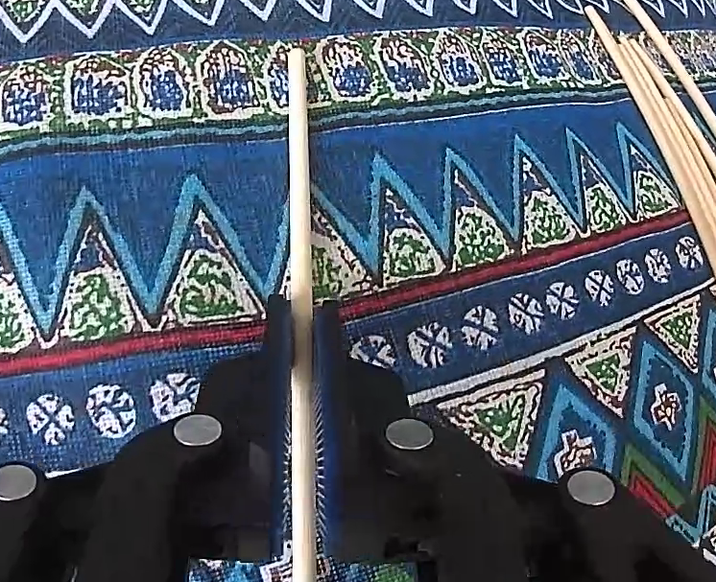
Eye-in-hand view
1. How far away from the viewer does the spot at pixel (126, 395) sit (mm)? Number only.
119
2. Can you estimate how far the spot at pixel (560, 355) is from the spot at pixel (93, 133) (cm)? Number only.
13.5
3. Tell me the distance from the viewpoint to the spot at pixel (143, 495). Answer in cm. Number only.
6.9
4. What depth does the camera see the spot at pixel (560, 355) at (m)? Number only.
0.154
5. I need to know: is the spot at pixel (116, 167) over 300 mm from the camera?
No
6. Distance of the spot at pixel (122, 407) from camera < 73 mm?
No
